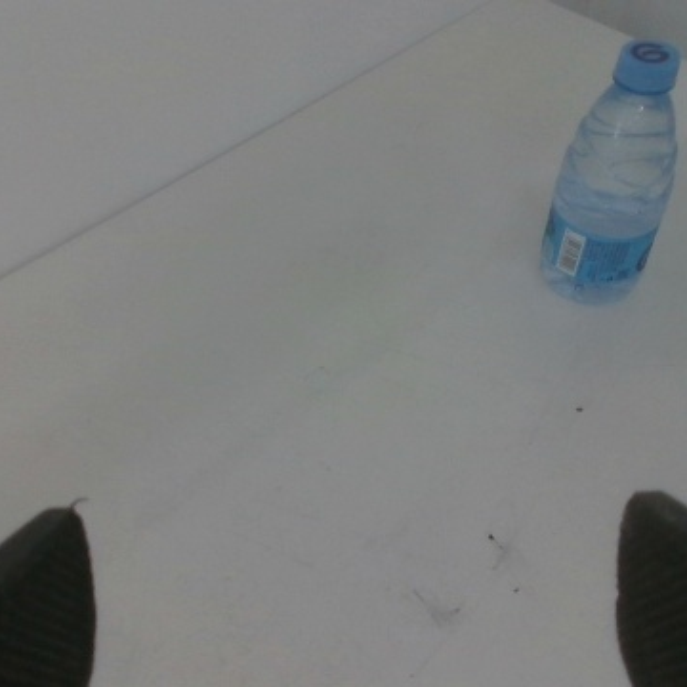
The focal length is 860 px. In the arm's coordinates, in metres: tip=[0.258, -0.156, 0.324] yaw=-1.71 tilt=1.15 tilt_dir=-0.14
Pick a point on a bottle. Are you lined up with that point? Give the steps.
Bottle: pixel (609, 176)
Going straight down, the gripper lands: below the picture
Offset right in the picture: about 0.156 m
Offset up in the picture: about 0.343 m
Picture right, in the arm's axes = (cos(yaw), sin(yaw)) = (cos(-1.71), sin(-1.71)) = (-0.139, -0.990)
Picture up, in the arm's axes = (-sin(yaw), cos(yaw)) = (0.990, -0.139)
Move = offset right * picture right + offset up * picture up = 0.156 * (-0.139, -0.990) + 0.343 * (0.990, -0.139) = (0.318, -0.202) m
Target = tip + move = (0.258, -0.156) + (0.318, -0.202) = (0.576, -0.358) m
Distance to move = sqrt(0.318^2 + (-0.202)^2) = 0.377 m
Lined up (within 0.02 m)? 0.377 >= 0.02, so no
